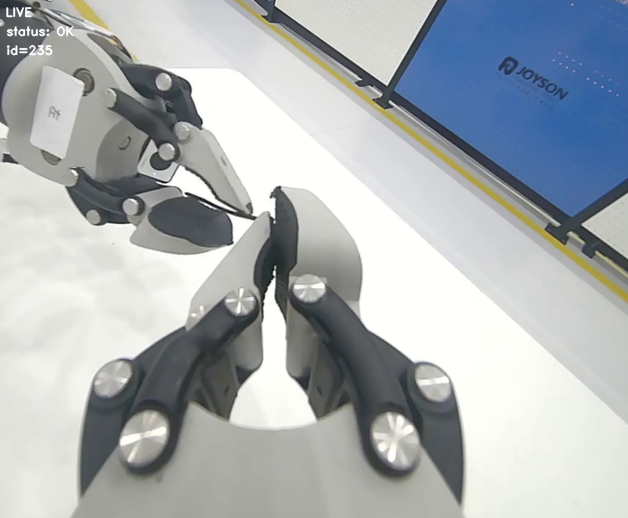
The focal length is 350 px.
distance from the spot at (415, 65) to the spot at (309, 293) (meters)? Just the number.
2.57
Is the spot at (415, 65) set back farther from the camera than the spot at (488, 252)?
yes
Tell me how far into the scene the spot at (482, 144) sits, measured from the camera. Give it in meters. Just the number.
2.15
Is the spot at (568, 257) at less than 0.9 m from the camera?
no
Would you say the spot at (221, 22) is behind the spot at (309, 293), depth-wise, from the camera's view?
yes
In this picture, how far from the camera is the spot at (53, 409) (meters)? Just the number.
0.23
